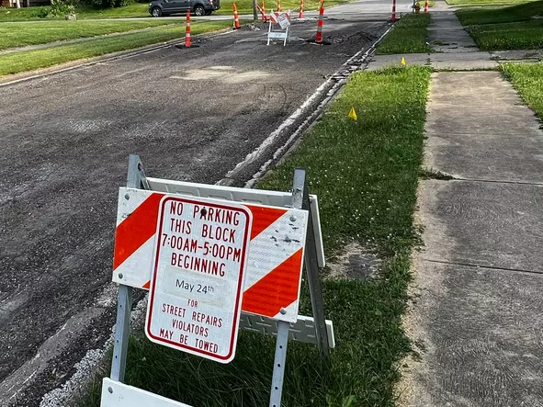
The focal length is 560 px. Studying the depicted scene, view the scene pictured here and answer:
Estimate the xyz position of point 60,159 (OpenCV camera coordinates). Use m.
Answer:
(-2.52, -0.52, 6.40)

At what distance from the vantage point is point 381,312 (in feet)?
10.6

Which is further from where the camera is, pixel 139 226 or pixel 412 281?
pixel 412 281

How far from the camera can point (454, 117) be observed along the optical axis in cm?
796

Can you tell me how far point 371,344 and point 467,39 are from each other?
16.8 meters

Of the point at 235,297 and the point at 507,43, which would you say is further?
the point at 507,43

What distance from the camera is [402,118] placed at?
7491 mm

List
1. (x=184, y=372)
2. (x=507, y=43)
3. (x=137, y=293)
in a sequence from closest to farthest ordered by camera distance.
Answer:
(x=184, y=372) → (x=137, y=293) → (x=507, y=43)

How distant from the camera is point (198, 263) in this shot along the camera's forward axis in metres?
2.05

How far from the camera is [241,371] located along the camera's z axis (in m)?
2.65

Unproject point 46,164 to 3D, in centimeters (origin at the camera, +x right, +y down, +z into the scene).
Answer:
(-261, -45, 622)

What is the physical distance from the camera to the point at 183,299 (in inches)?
82.3

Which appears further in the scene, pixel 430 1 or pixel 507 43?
pixel 430 1

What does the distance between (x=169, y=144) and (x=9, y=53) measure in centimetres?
1239

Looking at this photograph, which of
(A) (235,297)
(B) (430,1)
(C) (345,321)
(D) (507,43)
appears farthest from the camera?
(B) (430,1)

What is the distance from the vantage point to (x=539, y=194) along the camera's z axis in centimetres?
506

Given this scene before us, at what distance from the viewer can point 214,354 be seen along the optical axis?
2029 mm

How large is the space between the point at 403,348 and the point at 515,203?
245cm

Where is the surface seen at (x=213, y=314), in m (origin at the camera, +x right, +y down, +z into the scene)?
(-0.21, 0.40, 2.04)

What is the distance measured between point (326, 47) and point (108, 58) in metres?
6.68

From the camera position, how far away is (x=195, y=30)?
23.3 m

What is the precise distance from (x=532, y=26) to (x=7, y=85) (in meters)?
17.0

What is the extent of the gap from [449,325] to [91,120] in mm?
6675
